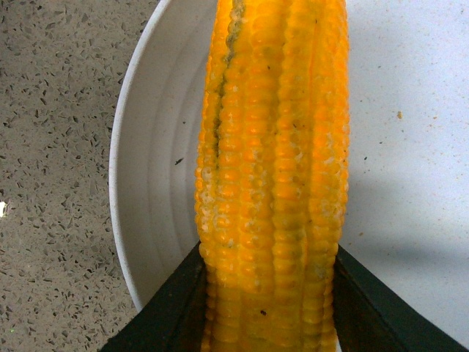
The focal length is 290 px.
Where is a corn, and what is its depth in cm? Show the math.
Position in the image: (271, 172)
Edges: (195, 173), (346, 177)
Size in pixels = sqrt((346 - 195)^2 + (177 - 173)^2) = 151 px
Actual size: about 4.3 cm
Depth = focal length * actual size / size in pixels = 290 * 4.3 / 151 = 8.3 cm
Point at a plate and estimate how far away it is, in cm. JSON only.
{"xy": [406, 230], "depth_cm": 11.8}
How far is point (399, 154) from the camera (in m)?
0.118
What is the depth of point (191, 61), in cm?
10.1
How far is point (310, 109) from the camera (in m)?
0.076
